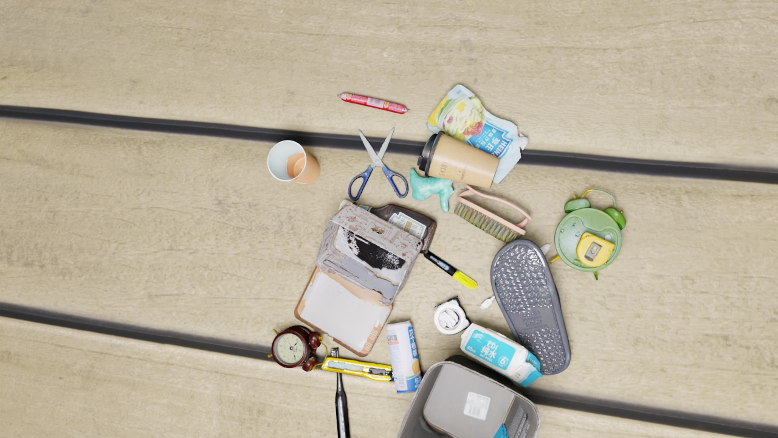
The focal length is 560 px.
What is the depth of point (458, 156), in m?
1.01
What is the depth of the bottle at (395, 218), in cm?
110.9
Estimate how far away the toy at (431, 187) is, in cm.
110.3
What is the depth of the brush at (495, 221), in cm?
106.5
